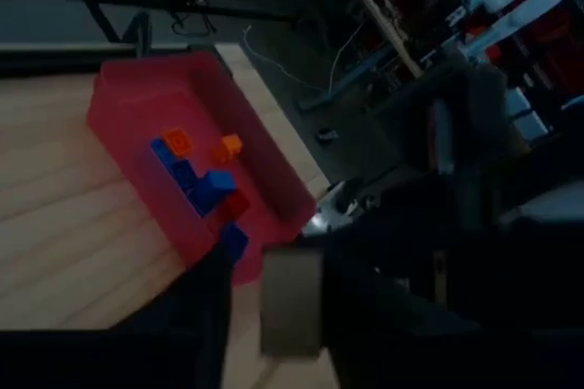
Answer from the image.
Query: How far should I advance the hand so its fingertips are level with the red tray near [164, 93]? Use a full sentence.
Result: The along-axis distance from the fingertips to the red tray near [164, 93] works out to 38.5 cm.
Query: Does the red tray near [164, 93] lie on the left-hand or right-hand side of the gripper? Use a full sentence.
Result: Relative to the gripper, the red tray near [164, 93] is on the left.
